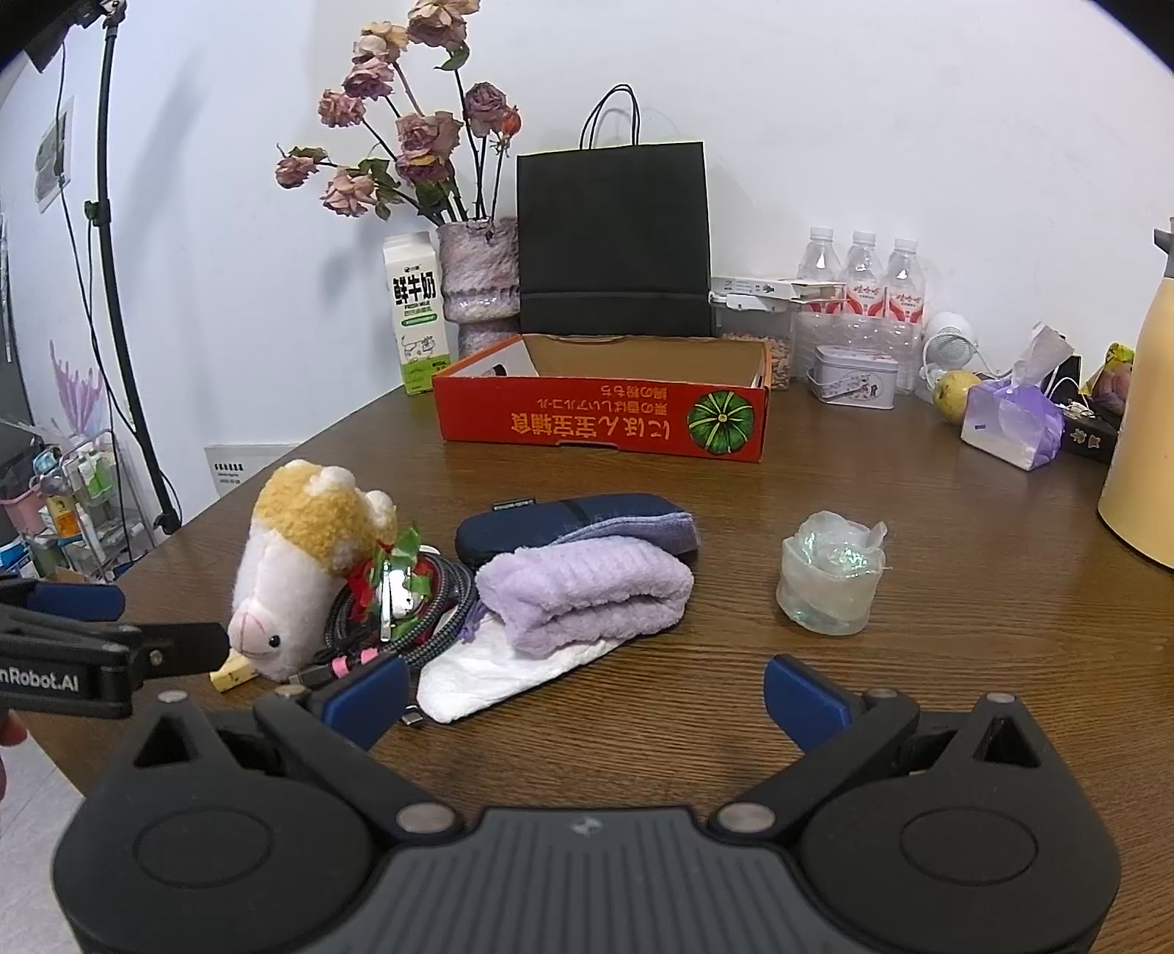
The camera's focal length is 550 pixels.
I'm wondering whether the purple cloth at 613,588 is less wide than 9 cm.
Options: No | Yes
Yes

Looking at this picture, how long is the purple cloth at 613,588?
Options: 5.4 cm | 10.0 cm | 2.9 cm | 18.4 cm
10.0 cm

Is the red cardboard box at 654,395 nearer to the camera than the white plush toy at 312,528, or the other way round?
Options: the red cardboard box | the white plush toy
the white plush toy

